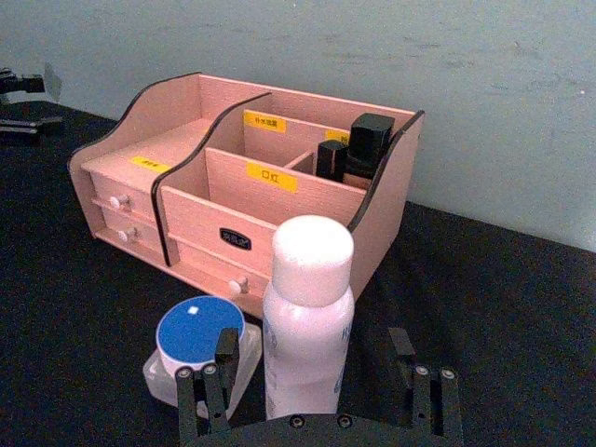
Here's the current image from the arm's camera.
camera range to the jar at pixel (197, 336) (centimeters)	22.2
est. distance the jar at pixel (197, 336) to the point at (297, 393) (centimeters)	7.2
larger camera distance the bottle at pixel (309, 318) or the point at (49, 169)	point at (49, 169)
